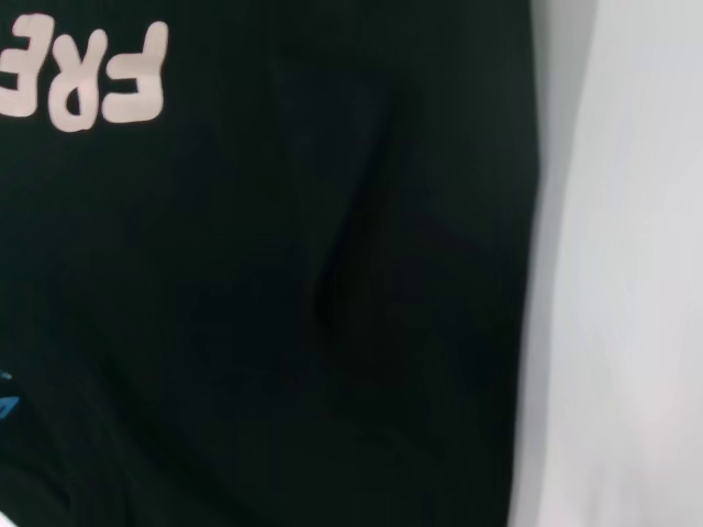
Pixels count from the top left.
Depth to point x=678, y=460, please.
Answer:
In camera coordinates, point x=678, y=460 has a depth of 20.6 centimetres.
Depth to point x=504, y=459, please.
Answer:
In camera coordinates, point x=504, y=459 has a depth of 22.6 centimetres.
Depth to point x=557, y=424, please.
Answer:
In camera coordinates, point x=557, y=424 has a depth of 22.1 centimetres.
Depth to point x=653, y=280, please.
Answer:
In camera coordinates, point x=653, y=280 has a depth of 21.5 centimetres.
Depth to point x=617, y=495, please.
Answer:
In camera coordinates, point x=617, y=495 has a depth of 21.1 centimetres.
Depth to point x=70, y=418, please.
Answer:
In camera coordinates, point x=70, y=418 has a depth of 30.3 centimetres.
